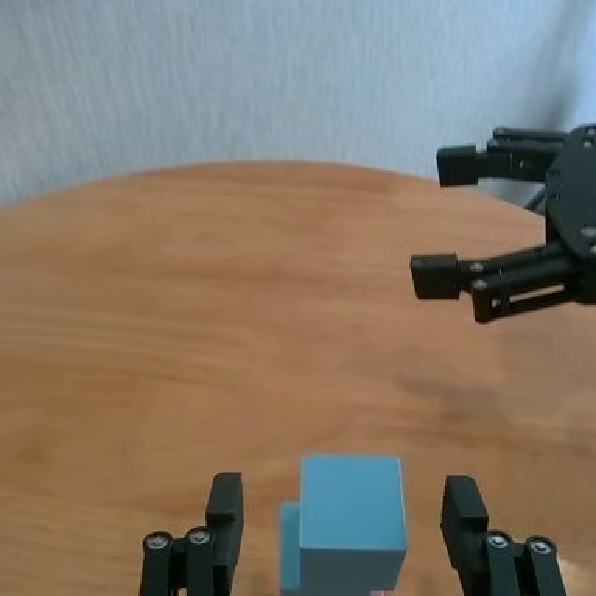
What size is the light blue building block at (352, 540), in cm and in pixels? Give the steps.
Physical span ≈ 4.2 cm
Edges: (352, 456), (352, 593)
Span in pixels = 593 - 456 = 137 px
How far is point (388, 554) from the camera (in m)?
0.16
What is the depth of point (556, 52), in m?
1.30
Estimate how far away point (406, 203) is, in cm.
43.7
